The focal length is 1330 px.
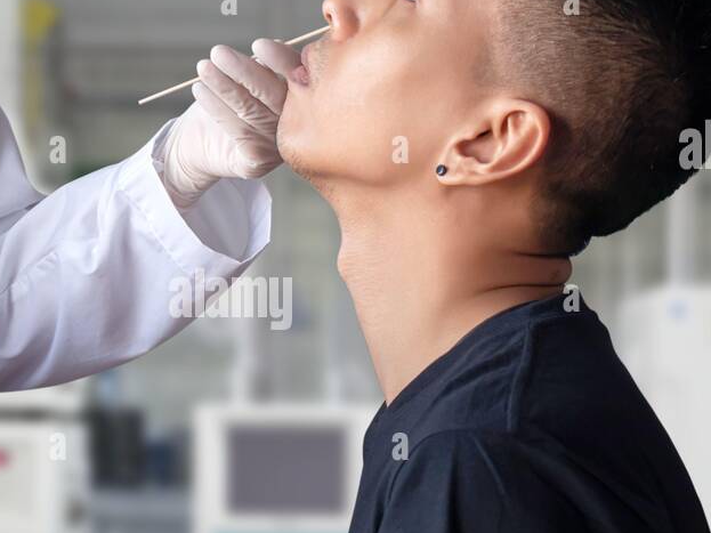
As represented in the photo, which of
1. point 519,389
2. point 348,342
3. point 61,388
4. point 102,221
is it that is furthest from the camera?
point 348,342

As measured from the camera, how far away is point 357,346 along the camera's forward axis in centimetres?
414

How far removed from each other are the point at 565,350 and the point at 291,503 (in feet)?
8.43

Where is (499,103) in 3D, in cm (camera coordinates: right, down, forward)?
(10, -11, 93)

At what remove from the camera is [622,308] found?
4240mm

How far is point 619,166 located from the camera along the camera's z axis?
96 centimetres

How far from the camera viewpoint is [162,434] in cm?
404

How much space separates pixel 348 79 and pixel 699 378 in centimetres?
283

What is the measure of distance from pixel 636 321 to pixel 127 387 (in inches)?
60.3

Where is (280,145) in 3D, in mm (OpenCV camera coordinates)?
(-56, -90, 997)

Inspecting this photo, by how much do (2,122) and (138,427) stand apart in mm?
2919

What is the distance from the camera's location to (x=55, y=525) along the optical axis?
3474 millimetres

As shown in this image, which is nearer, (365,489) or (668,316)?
(365,489)

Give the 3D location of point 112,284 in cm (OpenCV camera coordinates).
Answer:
(-21, 2, 116)

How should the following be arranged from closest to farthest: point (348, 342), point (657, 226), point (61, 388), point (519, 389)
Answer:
point (519, 389) < point (61, 388) < point (348, 342) < point (657, 226)

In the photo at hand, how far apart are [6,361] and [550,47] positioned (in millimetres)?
571

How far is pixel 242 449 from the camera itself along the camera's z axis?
340cm

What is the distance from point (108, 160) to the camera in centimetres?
349

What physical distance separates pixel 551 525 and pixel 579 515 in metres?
0.03

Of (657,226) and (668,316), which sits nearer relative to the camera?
(668,316)

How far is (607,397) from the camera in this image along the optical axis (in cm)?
88

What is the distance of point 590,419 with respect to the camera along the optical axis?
0.85m

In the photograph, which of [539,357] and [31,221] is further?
[31,221]
